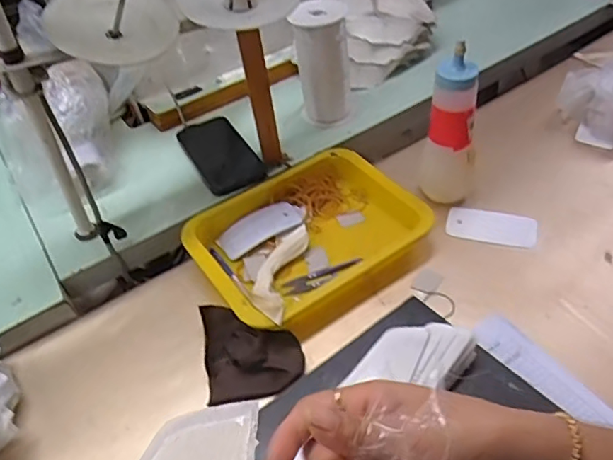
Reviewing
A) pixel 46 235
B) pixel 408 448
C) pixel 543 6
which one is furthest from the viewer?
pixel 543 6

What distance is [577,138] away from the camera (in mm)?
754

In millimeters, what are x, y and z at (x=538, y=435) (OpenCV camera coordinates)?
(122, 108, 288)

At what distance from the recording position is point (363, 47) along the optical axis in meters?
0.836

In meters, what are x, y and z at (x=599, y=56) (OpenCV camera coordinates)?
(0.470, -0.278, 0.879)

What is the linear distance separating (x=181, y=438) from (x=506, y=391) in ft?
1.144

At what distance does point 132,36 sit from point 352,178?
31.8 cm

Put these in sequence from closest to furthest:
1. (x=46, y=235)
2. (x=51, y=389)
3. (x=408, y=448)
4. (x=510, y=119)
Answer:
(x=408, y=448)
(x=51, y=389)
(x=46, y=235)
(x=510, y=119)

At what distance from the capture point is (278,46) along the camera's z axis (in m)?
0.992

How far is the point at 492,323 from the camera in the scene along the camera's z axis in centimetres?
56.0

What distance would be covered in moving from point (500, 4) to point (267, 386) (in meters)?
0.919

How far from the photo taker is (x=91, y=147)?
71.7 cm

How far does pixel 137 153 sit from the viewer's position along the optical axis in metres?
0.786

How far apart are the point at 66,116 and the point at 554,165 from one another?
641 mm

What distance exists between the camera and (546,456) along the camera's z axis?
28.4 cm

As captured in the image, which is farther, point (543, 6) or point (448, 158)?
point (543, 6)

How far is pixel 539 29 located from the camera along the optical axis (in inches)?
44.78

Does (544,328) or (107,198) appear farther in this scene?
(107,198)

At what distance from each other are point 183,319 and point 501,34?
3.122 feet

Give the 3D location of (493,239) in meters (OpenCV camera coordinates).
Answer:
(0.222, 0.011, 0.650)

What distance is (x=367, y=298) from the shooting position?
2.012 feet

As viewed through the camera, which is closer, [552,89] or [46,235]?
[46,235]

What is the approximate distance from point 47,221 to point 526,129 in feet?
2.178
